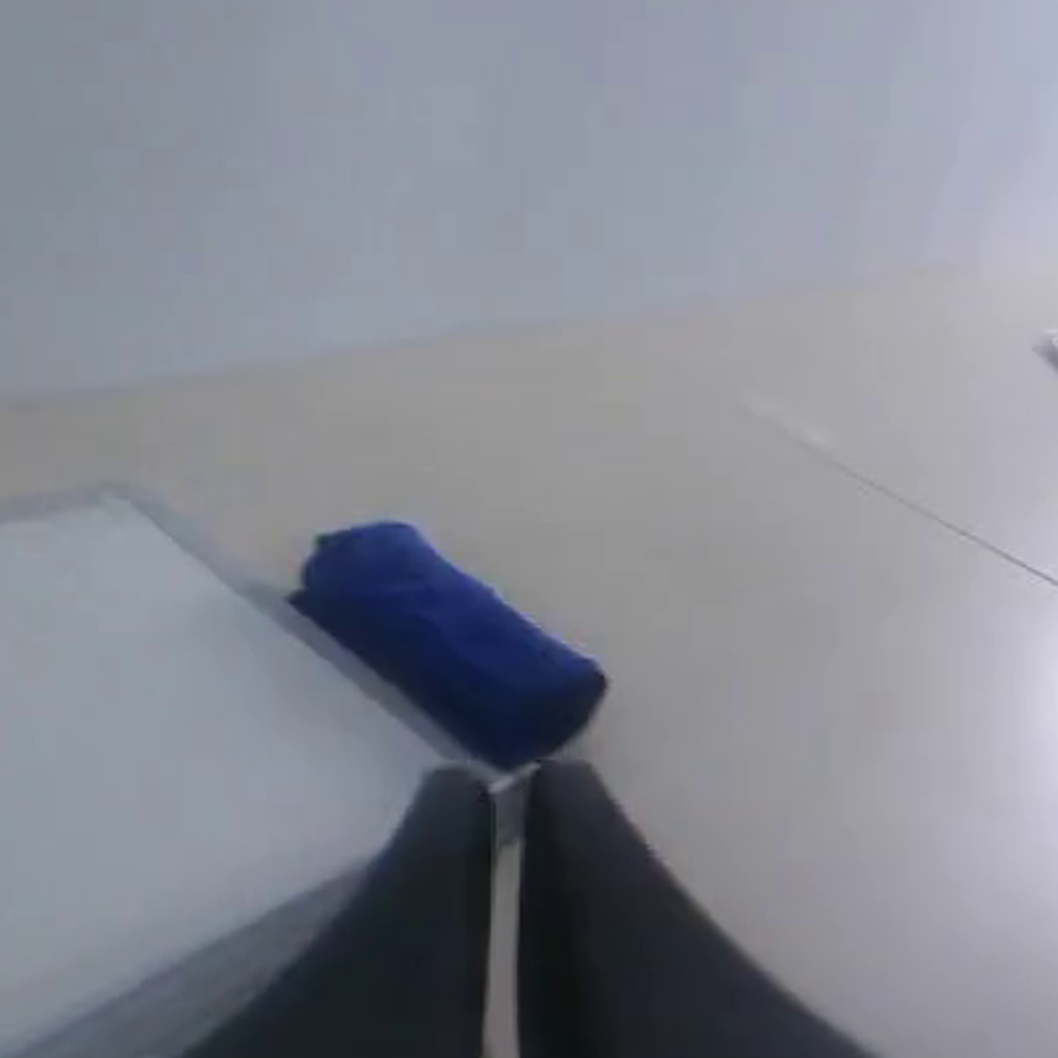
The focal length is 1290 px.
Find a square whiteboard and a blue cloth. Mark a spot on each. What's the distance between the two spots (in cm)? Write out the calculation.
Square whiteboard: at (1, 766), depth ≈ 50.0 cm
Blue cloth: at (428, 626), depth ≈ 58.5 cm
Offset in the image plane ≈ 16.6 cm
Depth offset = 58.5 - 50.0 = 8.5 cm
Distance = √(offset in the image plane² + depth offset²) = √(16.6² + 8.5²) = 18.6 cm
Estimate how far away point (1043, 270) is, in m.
1.457
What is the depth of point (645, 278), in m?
1.070
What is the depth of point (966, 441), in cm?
97.5
